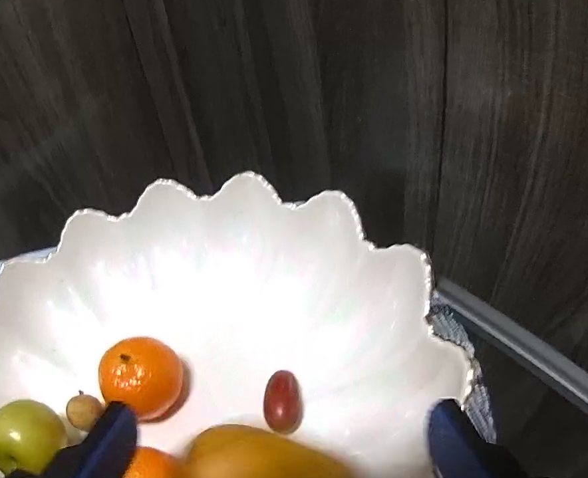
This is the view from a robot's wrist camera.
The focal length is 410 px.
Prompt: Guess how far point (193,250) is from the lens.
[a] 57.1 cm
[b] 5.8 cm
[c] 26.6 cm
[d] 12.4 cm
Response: c

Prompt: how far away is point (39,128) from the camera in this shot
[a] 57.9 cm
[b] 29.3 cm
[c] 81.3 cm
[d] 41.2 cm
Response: d

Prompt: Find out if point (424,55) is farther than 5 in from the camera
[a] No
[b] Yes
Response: b

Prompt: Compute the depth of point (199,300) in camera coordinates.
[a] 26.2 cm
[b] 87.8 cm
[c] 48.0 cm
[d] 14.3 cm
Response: a

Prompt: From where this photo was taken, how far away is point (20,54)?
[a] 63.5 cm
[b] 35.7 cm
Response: b

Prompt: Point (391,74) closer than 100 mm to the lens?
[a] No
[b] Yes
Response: a

